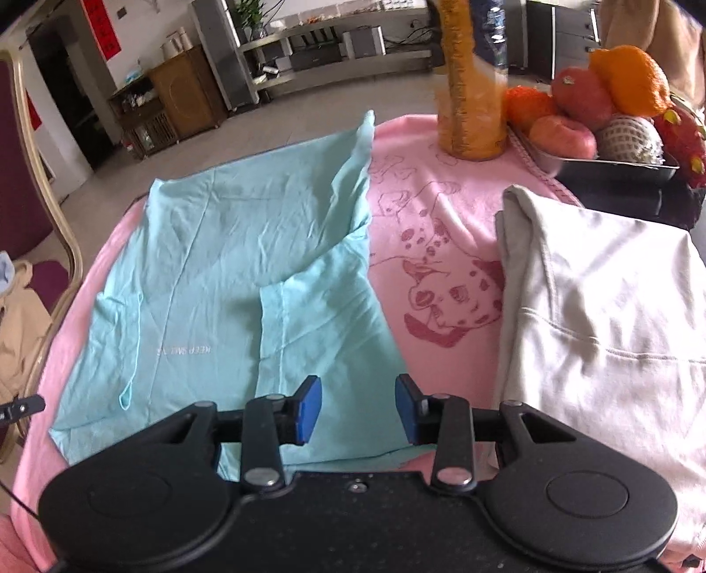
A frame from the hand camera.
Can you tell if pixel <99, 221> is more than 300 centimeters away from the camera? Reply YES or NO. NO.
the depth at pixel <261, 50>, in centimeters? Approximately 159.6 centimeters.
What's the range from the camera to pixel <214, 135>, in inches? Approximately 68.0 inches.
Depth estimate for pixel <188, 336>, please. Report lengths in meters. Approximately 0.266 meters.
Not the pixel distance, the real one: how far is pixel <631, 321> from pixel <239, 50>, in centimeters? Approximately 230.9 centimeters.
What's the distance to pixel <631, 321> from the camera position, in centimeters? Approximately 15.3 centimeters.
